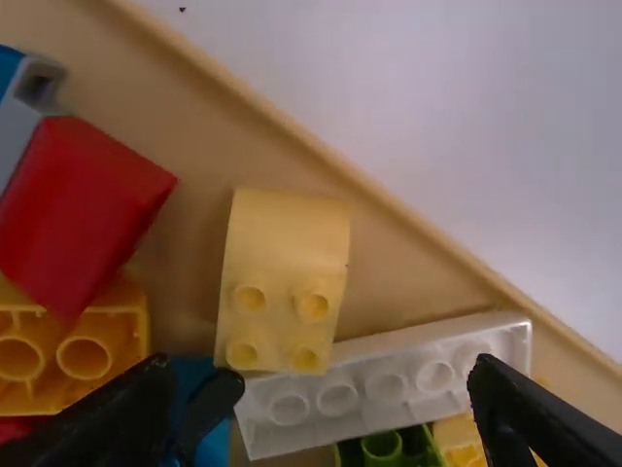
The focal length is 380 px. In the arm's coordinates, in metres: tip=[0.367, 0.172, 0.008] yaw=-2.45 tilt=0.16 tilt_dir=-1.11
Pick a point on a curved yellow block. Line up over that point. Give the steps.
Curved yellow block: pixel (283, 283)
Going straight down, the gripper lands at: (319, 351)
Error right in the image ~ -0.009 m
Error up in the image ~ 0.020 m
Image right, in the arm's axes = (cos(yaw), sin(yaw)) = (cos(-2.45), sin(-2.45)) = (-0.770, -0.638)
Image up, in the arm's axes = (-sin(yaw), cos(yaw)) = (0.638, -0.770)
Move = error right * image right + error up * image up = -0.009 * (-0.770, -0.638) + 0.020 * (0.638, -0.770) = (0.020, -0.010) m
Goal = tip + move = (0.367, 0.172) + (0.020, -0.010) = (0.387, 0.162) m
Length of the move = sqrt(0.020**2 + (-0.010)**2) = 0.022 m
Lined up already (within 0.02 m)? 0.022 >= 0.02, so no
